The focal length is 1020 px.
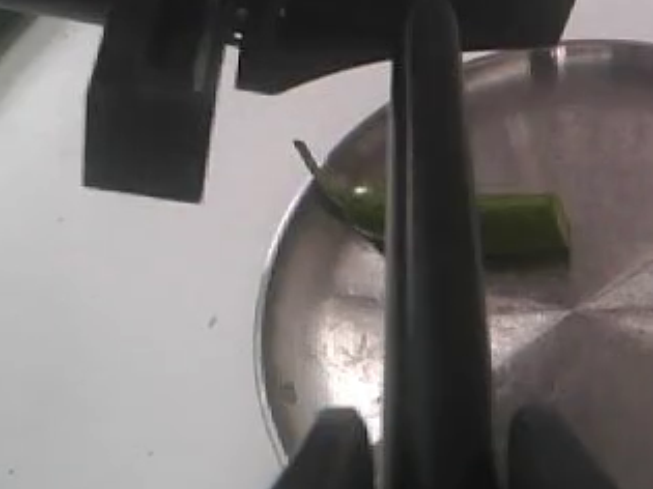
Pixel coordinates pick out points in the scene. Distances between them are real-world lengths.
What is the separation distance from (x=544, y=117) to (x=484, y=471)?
0.375m

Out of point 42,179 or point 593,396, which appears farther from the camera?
point 42,179

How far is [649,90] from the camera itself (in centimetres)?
45.2

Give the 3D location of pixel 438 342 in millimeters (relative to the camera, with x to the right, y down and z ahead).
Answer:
(13, 11, 115)

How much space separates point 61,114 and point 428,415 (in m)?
0.472

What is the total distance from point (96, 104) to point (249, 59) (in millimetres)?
42

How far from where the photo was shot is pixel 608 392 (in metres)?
0.392

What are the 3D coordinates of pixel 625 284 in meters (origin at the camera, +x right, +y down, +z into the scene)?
(0.123, 0.017, 0.412)

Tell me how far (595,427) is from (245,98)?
246mm

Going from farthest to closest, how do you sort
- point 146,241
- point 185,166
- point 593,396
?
point 146,241 > point 593,396 > point 185,166

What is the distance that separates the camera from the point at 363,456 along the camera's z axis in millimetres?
100

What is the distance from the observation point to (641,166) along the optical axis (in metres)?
0.438

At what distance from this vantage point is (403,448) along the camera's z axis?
0.357 ft

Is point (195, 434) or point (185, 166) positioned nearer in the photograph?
point (185, 166)

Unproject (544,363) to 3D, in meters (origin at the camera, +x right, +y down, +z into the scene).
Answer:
(0.087, 0.048, 0.404)

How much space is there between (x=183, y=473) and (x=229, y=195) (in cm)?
13.6

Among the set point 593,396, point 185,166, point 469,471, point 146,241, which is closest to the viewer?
point 469,471

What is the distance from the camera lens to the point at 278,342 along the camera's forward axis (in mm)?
431

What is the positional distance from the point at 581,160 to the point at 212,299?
0.177 meters

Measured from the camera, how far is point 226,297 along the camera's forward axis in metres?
0.464

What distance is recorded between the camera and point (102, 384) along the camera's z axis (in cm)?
45.6

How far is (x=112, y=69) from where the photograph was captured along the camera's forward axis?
188 mm
